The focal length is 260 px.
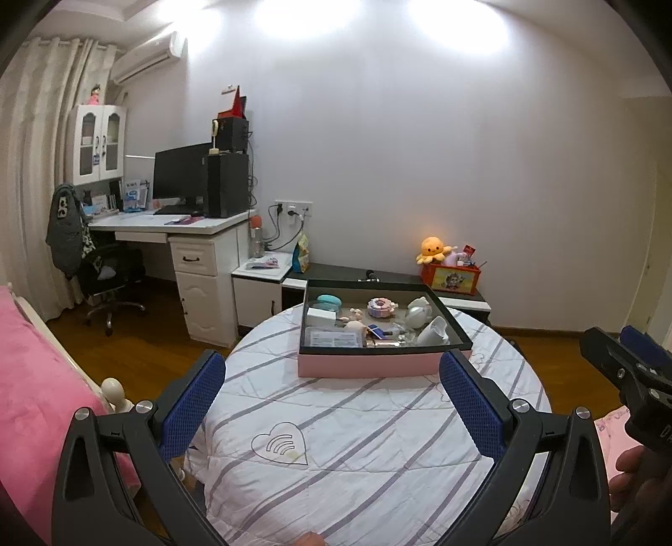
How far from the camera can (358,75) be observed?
1200 mm

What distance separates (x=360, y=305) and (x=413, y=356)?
22.4cm

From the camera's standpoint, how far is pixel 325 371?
0.360 m

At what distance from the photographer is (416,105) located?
1220 millimetres

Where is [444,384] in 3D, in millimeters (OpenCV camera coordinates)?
(50, 47, 97)

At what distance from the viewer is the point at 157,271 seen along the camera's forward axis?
6.307ft

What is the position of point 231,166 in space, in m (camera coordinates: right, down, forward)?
(-0.543, -0.607, 1.266)

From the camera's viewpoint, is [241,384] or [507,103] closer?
[241,384]

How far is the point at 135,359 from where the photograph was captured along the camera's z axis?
3.782 feet

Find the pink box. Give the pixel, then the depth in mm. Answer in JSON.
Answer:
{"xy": [366, 364], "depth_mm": 356}

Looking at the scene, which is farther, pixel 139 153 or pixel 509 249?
pixel 139 153

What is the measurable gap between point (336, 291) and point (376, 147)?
1.146 meters

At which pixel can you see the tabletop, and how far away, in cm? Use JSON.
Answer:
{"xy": [357, 441], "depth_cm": 26.1}

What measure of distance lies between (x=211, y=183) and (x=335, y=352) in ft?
4.112

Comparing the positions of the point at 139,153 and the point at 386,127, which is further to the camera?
the point at 139,153

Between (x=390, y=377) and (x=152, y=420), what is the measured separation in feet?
1.190

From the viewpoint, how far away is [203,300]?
1.292 meters

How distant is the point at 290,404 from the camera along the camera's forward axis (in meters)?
0.308

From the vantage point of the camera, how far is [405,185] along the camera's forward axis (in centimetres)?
141.1
